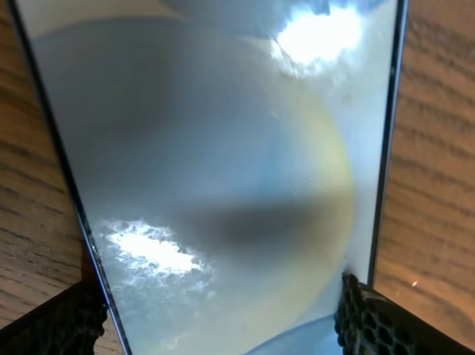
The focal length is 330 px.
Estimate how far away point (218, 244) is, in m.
0.09
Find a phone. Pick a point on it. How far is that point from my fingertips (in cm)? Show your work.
Where the fingertips would meet: at (219, 296), depth ≈ 9.5 cm
Phone: at (218, 99), depth ≈ 7.0 cm
Forward = object depth - fingertip depth = 7.0 - 9.5 = -2.5 cm
Right of the fingertips ≈ 0.0 cm
Down from the fingertips ≈ -5.1 cm
Distance = √(forward² + right² + down²) = √((-2.5)² + 0.0² + (-5.1)²) = 5.7 cm
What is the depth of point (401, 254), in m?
0.10
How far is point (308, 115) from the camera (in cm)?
7.4
